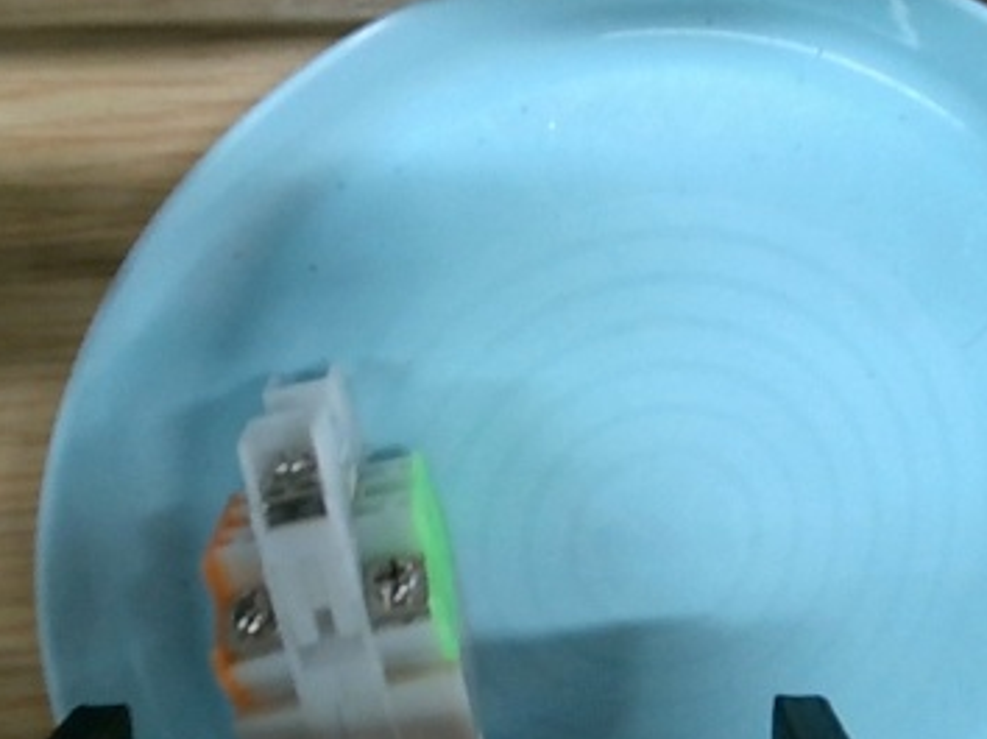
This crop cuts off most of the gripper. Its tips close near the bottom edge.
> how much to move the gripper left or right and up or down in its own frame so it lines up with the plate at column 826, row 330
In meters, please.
Right 0.06 m; up 0.06 m
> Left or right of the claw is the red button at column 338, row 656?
Left
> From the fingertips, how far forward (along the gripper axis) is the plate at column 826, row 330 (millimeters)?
13 mm
